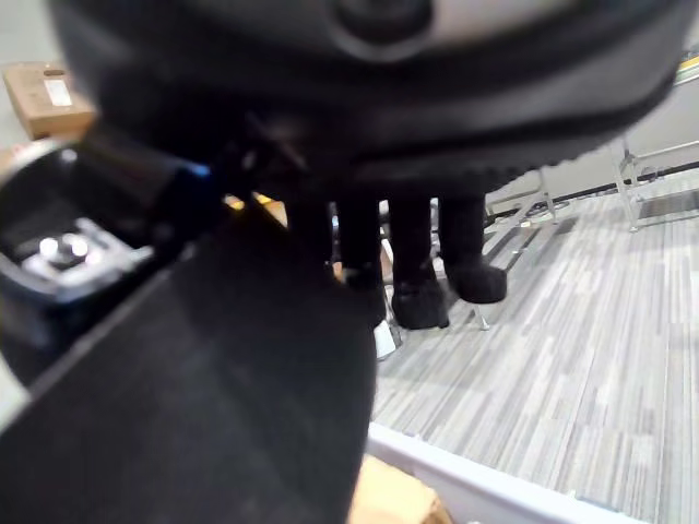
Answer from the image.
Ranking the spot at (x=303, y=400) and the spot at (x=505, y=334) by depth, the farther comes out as the spot at (x=505, y=334).
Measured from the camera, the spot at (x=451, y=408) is one hundred four centimetres away.
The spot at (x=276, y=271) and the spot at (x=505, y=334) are one hundred thirty-three centimetres apart.
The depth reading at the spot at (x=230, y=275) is six centimetres.
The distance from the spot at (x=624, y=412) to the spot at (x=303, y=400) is one hundred six centimetres.
